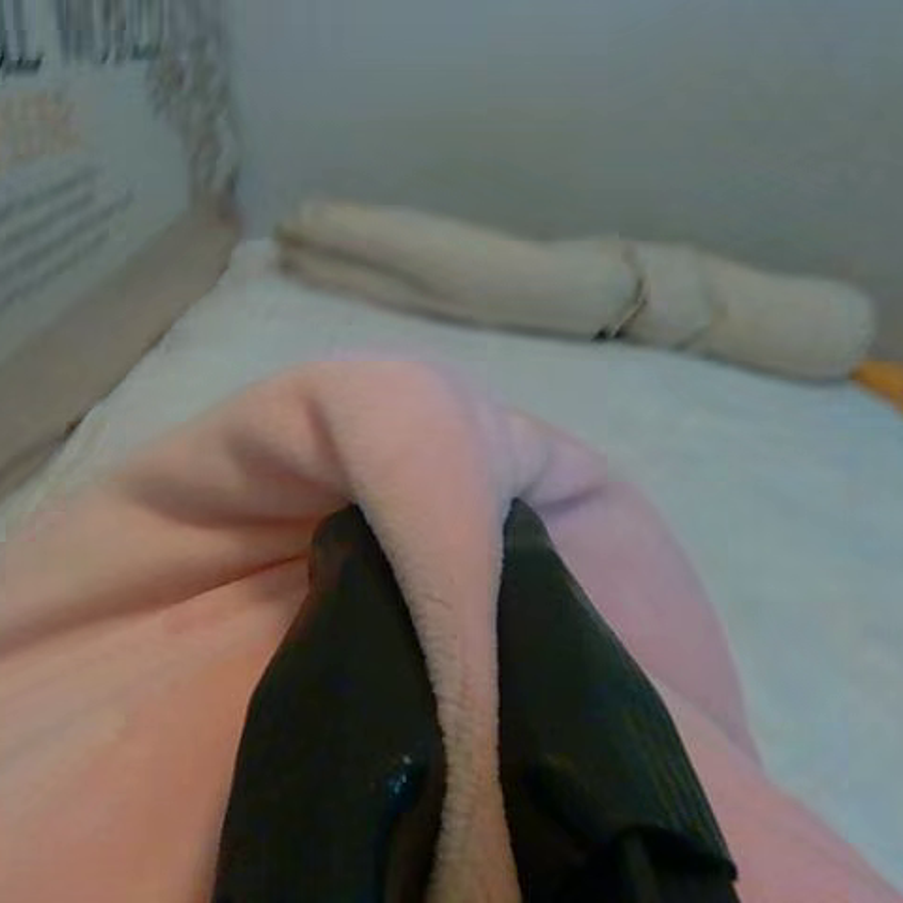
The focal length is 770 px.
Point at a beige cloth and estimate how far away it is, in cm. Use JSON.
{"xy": [665, 296], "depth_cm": 105.5}
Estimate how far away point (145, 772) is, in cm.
8.7
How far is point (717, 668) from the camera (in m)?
0.13
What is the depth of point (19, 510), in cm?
51.6
